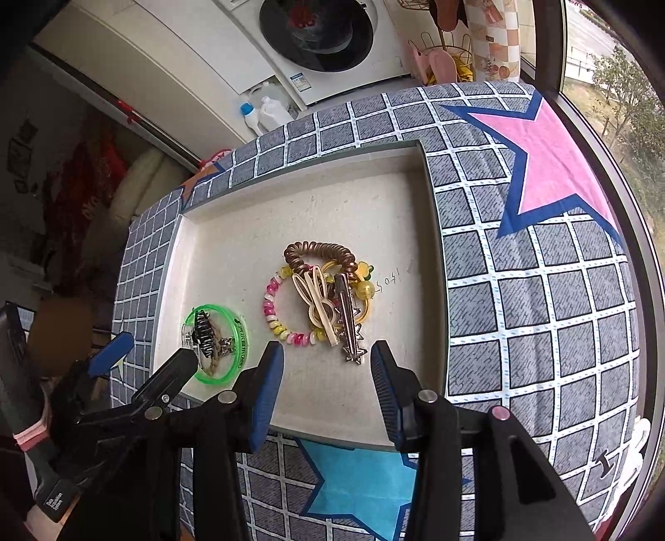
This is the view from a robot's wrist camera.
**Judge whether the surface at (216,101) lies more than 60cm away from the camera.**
Yes

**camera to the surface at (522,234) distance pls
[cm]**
Roughly 14.3cm

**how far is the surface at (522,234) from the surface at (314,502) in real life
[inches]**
Roughly 10.4in

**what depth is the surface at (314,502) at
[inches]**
Roughly 6.0in

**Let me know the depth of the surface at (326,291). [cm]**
Roughly 17.2cm

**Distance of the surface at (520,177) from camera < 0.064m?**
No

